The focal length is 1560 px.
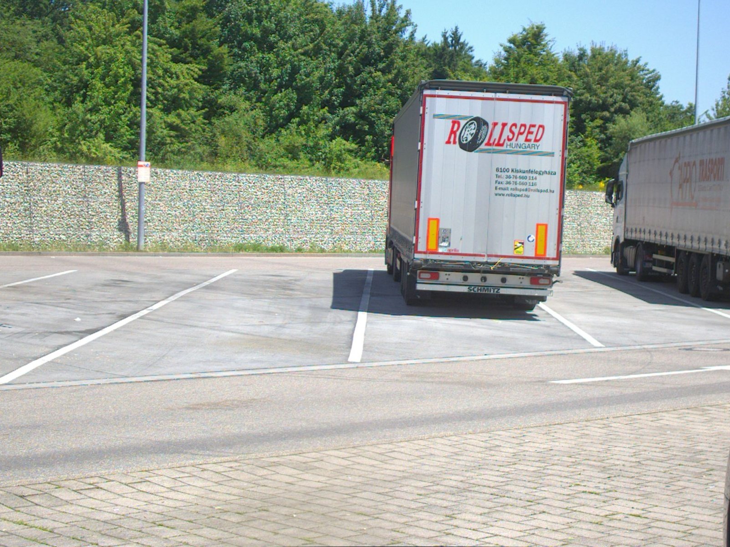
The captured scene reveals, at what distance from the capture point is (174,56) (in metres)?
52.7

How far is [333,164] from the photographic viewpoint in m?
57.4

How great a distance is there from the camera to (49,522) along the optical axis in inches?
294

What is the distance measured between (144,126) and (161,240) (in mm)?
4844

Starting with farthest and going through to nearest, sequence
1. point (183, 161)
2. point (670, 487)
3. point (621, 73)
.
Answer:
1. point (621, 73)
2. point (183, 161)
3. point (670, 487)

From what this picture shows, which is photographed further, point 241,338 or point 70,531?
point 241,338

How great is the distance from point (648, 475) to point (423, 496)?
1.64m

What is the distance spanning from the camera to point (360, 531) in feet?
24.5

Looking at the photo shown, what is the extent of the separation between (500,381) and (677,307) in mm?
16133

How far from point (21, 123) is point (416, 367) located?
107 ft

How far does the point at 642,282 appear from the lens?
40539 millimetres

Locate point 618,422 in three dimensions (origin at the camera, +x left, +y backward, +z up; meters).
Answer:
(-1.89, -11.65, -1.10)

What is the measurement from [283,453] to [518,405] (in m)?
3.75

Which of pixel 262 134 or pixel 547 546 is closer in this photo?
pixel 547 546

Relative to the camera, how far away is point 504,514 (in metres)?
7.93

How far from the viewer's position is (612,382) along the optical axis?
54.6 ft

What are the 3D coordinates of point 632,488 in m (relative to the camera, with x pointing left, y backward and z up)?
(-1.52, -8.90, -1.22)

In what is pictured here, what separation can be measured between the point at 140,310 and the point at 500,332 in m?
5.89

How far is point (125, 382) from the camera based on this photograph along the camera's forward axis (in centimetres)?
1633

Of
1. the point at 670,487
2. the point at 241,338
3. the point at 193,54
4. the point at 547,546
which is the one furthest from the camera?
the point at 193,54

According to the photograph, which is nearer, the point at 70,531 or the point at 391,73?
the point at 70,531

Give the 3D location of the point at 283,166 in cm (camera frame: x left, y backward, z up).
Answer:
(291, -5580, 380)

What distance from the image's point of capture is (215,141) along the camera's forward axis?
5510cm
